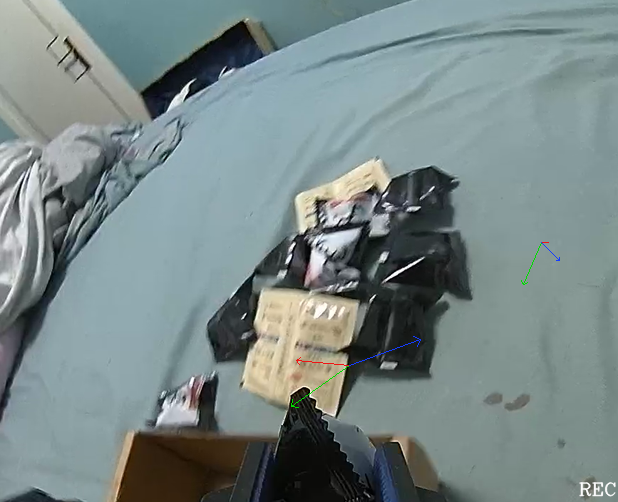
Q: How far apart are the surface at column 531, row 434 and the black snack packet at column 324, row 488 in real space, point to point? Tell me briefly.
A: 6.3 in or so.
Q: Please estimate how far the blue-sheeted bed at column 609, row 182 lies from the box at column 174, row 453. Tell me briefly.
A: approx 14.9 in
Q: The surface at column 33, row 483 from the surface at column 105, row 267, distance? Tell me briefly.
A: It comes to 13.4 in.
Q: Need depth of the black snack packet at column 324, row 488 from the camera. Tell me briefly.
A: It's roughly 4.0 in from the lens.
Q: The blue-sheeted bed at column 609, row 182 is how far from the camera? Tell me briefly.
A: About 11.3 in from the camera.
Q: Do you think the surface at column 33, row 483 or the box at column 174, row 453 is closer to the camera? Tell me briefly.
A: Looks like the box at column 174, row 453.
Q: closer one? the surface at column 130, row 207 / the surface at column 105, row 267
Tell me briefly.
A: The surface at column 105, row 267 is in front.
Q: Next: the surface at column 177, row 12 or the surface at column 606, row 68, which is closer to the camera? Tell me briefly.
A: The surface at column 606, row 68 is the nearer one.
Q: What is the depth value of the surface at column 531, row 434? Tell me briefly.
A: Somewhere near 8.0 in.
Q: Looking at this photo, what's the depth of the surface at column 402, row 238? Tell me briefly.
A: It's 12.6 in away.
